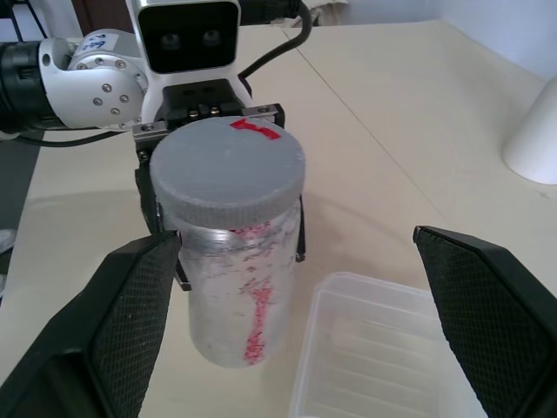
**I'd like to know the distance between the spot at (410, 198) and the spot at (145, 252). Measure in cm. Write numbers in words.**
Thirty-three centimetres

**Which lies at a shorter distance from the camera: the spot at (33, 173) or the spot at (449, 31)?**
The spot at (33, 173)

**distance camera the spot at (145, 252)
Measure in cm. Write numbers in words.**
Eight centimetres

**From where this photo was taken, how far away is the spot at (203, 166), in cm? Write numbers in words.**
Ten centimetres

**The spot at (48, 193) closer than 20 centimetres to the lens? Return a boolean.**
False

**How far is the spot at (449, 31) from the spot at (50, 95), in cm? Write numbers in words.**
Seventy-eight centimetres

